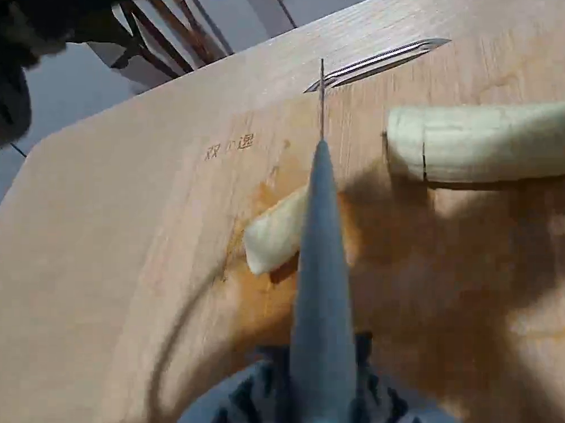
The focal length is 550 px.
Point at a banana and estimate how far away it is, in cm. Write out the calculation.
Pixel: (511, 140)
Edge pixels: (517, 105), (520, 179)
Size in pixels = √((520 - 517)² + (179 - 105)²) = 74 px
Actual size ≈ 2.9 cm
Depth = focal length · actual size / size in pixels = 550 · 2.9 / 74 = 21.6 cm
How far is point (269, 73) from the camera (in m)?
0.40
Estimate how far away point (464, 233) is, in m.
0.21
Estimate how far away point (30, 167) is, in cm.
50.1
